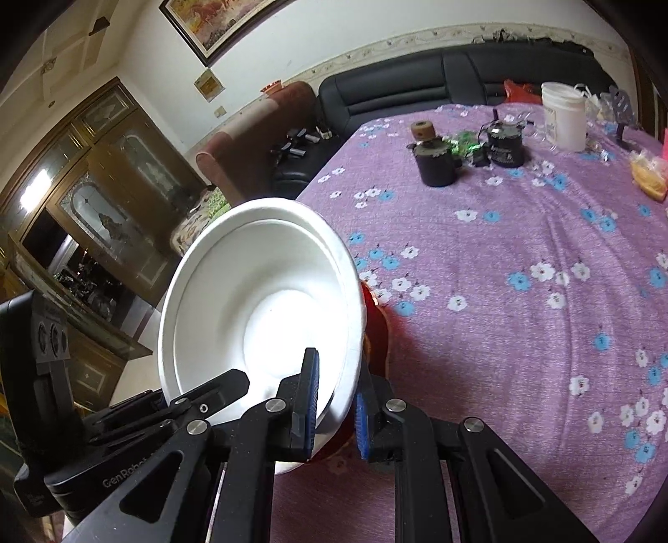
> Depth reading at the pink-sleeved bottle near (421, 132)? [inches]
I can't answer that: there isn't a pink-sleeved bottle in the photo.
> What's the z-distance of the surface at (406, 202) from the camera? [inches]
It's 13.0 inches away.
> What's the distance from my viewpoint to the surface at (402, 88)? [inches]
Depth: 40.2 inches.
